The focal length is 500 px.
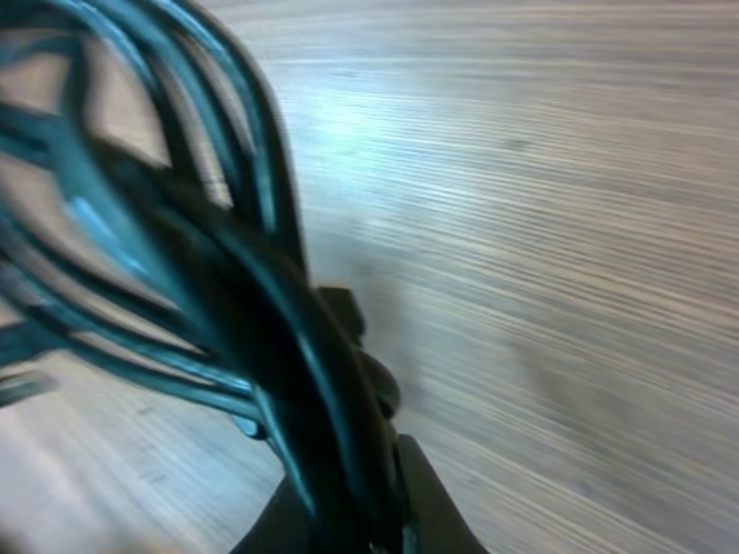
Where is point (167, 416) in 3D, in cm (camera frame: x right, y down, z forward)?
(-14.5, 10.0, 35.6)

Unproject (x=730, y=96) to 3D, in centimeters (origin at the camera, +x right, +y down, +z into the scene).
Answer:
(15.2, -7.6, 20.9)

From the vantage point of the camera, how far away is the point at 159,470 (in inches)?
13.94

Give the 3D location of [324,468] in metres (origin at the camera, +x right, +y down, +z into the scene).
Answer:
(-0.007, 0.029, 0.075)

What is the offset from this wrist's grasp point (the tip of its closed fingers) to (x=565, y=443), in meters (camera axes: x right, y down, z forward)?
(0.089, 0.040, 0.129)

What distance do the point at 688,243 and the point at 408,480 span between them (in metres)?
0.192

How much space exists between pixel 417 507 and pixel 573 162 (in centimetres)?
21.2

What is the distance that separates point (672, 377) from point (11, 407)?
0.537m

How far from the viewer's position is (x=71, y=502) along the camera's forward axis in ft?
1.317

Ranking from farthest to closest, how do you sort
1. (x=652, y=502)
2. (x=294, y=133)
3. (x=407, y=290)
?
1. (x=294, y=133)
2. (x=407, y=290)
3. (x=652, y=502)

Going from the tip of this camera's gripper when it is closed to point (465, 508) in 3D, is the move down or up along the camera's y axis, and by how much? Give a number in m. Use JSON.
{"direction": "down", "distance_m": 0.078}

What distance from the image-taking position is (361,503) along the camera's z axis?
0.072 metres

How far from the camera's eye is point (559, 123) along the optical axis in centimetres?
24.3

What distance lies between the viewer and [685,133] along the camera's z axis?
216 mm

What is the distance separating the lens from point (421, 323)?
0.873ft

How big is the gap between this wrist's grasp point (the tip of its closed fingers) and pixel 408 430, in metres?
0.175

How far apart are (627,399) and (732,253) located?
73 mm

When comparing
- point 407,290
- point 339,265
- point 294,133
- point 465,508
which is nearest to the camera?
point 465,508

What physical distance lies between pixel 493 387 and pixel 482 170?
0.363 feet

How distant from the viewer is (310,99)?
326 millimetres

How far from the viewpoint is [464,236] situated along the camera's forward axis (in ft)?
0.854

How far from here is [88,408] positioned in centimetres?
40.4

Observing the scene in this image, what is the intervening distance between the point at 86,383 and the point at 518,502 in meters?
0.351

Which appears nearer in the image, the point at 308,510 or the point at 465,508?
the point at 308,510

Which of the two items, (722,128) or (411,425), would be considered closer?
(722,128)

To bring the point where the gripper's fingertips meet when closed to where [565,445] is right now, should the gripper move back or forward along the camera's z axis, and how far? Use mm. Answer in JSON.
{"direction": "forward", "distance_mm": 129}

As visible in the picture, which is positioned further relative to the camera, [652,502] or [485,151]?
[485,151]
